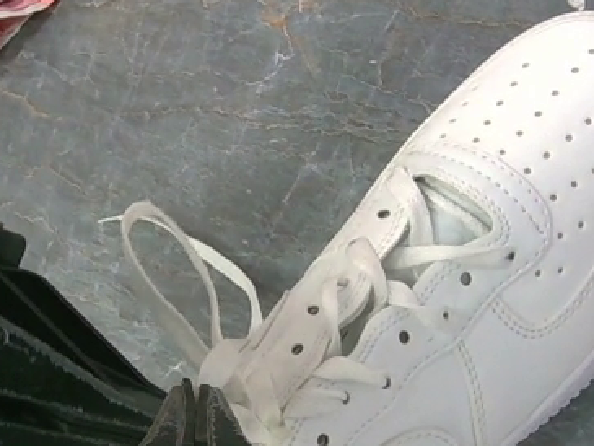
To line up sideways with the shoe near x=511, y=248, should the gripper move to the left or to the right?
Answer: right
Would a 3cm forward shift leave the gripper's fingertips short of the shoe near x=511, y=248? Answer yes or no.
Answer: yes
